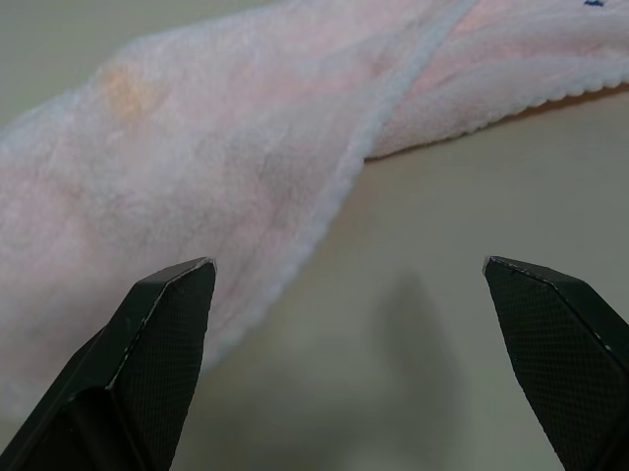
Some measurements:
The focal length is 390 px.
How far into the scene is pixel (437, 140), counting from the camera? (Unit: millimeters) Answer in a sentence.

I'd say 169 mm.

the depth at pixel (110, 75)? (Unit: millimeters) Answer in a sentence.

Its depth is about 141 mm.

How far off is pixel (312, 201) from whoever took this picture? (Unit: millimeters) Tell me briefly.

About 137 mm.

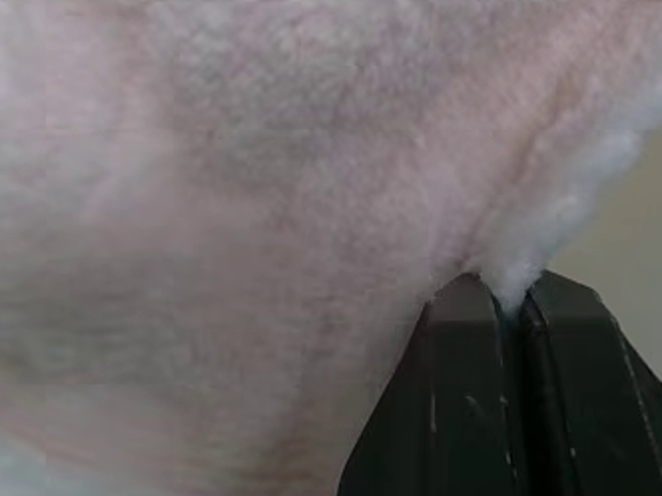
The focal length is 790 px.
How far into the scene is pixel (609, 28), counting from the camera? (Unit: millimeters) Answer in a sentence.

I'd say 84 mm.

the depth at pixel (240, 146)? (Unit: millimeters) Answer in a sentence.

Its depth is about 89 mm.

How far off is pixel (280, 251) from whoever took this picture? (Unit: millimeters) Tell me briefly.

About 92 mm.

